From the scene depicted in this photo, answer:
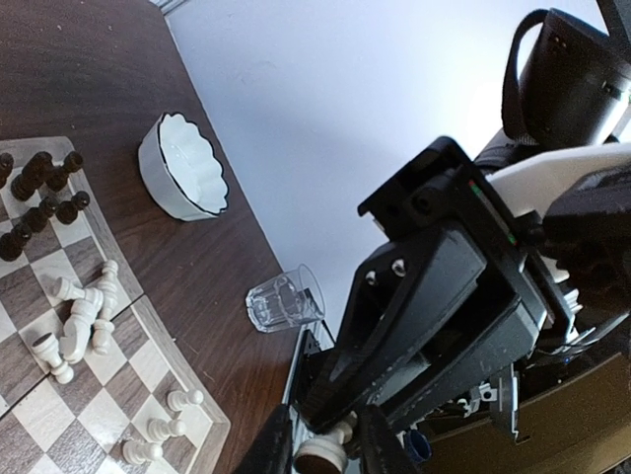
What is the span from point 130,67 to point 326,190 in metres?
0.423

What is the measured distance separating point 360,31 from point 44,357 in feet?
2.245

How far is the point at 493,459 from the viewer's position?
6.600ft

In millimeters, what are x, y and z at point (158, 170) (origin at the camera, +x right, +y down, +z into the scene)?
(-171, -79, 306)

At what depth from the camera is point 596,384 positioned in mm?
2047

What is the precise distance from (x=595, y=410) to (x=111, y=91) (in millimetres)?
3305

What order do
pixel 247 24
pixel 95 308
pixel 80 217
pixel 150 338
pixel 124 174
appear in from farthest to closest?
pixel 247 24
pixel 124 174
pixel 150 338
pixel 80 217
pixel 95 308

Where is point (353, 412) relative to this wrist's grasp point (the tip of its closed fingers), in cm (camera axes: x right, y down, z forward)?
(0.8, -0.1, 0.2)

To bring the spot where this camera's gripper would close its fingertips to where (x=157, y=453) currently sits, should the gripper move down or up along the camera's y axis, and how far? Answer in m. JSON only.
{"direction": "down", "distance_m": 0.066}

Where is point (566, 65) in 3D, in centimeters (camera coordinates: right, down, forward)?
(10.2, -7.7, 10.1)

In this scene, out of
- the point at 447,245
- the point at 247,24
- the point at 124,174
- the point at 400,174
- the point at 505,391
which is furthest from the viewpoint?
the point at 505,391

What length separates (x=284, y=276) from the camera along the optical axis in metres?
0.443

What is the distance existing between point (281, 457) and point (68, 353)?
0.148 metres

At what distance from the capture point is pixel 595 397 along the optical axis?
1.963m

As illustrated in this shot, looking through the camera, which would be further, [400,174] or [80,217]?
[80,217]

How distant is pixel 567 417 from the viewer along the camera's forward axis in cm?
198.6

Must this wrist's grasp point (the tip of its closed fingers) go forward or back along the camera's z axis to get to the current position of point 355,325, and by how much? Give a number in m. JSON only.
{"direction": "forward", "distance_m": 0.034}

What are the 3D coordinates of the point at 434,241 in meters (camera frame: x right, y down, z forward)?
(0.034, -0.002, 0.100)

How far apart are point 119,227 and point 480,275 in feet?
0.953

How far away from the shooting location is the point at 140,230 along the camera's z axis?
0.961 feet

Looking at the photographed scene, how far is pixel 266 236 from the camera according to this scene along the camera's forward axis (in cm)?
68.0

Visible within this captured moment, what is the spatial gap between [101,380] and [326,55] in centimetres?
63.2

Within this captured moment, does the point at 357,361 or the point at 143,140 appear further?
the point at 143,140

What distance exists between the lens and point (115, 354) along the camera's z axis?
185 millimetres

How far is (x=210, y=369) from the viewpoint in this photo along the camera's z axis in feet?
1.030

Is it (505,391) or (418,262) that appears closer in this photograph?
(418,262)

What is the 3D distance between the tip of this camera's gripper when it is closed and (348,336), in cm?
3.6
